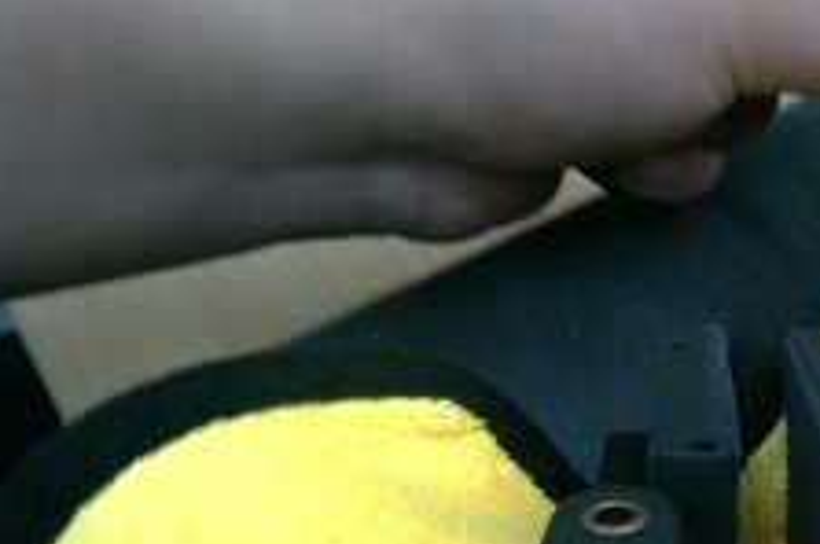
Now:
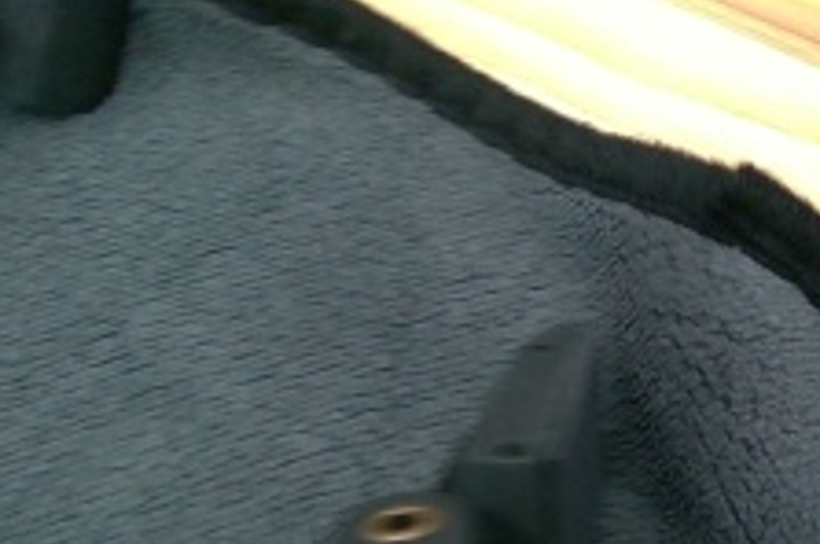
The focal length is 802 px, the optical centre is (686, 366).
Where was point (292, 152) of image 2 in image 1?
out of view
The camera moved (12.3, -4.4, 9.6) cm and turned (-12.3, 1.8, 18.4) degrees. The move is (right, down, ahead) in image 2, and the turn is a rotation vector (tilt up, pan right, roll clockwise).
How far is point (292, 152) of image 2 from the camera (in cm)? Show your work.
Match in image 1: out of view, so can't triangulate
Depth by eye ≈ 12.3 cm
